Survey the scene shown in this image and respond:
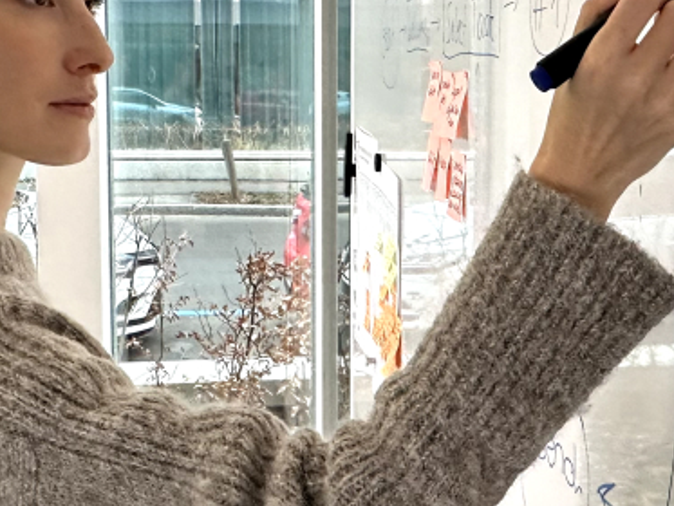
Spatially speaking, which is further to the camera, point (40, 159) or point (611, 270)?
point (40, 159)

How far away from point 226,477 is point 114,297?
6.28 feet

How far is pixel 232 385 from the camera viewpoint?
2.53m

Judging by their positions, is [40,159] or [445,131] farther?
[445,131]

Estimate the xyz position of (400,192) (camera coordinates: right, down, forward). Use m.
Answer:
(0.09, -0.09, 1.51)

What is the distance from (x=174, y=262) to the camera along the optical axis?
2.49 m

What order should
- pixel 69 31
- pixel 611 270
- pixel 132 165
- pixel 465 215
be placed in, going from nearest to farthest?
1. pixel 611 270
2. pixel 69 31
3. pixel 465 215
4. pixel 132 165

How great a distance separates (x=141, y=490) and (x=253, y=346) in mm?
1936

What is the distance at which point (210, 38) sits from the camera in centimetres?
243

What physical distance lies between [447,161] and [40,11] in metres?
0.55

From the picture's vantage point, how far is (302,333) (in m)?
2.58

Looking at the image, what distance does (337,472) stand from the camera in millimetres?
595

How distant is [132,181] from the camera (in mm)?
2413

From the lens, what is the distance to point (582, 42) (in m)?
0.60

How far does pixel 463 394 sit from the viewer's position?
1.91ft

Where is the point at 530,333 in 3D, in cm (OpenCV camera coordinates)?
(11, 4, 58)

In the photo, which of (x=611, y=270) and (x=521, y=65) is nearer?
(x=611, y=270)

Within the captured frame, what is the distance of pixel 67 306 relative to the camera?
7.58ft

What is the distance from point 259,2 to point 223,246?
0.60 meters

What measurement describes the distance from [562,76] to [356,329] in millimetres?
1375

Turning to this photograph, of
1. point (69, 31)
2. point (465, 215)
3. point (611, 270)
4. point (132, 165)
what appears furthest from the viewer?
point (132, 165)

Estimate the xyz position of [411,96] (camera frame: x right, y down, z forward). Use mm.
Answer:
(104, -221, 1441)

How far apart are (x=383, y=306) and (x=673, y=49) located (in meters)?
1.07
